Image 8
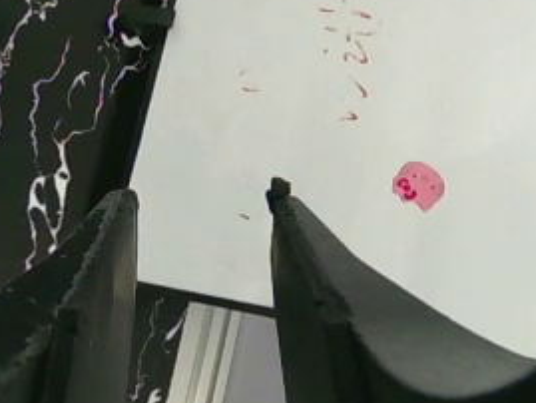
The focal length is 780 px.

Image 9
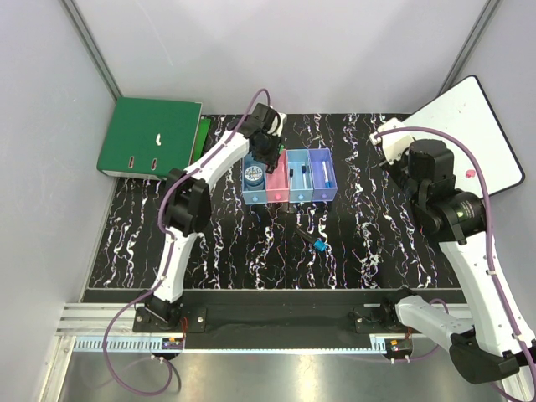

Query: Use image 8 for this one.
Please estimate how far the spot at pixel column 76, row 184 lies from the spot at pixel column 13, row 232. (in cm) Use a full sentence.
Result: distance from the spot at pixel column 76, row 184 to the spot at pixel column 13, row 232 is roughly 5.3 centimetres
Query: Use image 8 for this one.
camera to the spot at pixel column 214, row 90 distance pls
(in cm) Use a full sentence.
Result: The distance from the camera to the spot at pixel column 214, row 90 comes out to 50.4 centimetres.
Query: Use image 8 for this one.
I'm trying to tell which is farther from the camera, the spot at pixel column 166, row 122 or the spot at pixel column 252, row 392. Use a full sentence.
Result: In terms of distance to the camera, between the spot at pixel column 166, row 122 and the spot at pixel column 252, row 392 the larger belongs to the spot at pixel column 252, row 392.
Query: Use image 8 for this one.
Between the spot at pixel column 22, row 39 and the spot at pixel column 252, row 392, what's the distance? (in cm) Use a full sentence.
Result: From the spot at pixel column 22, row 39 to the spot at pixel column 252, row 392 it is 30.6 centimetres.
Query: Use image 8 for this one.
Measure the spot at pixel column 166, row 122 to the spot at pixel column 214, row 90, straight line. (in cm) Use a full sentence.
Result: The direct distance between the spot at pixel column 166, row 122 and the spot at pixel column 214, row 90 works out to 3.8 centimetres.
